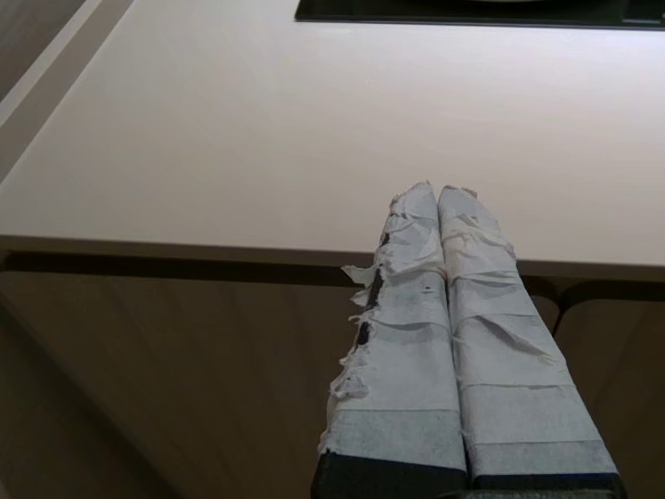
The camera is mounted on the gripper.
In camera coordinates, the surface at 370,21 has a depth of 51.5 centimeters.
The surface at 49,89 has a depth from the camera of 45.2 centimeters.
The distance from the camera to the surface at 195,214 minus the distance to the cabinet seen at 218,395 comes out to -13.3 centimeters.
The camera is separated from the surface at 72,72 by 47.8 centimeters.
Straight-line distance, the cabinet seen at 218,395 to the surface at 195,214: 20.0 centimeters.
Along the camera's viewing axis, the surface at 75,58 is 48.1 centimeters out.
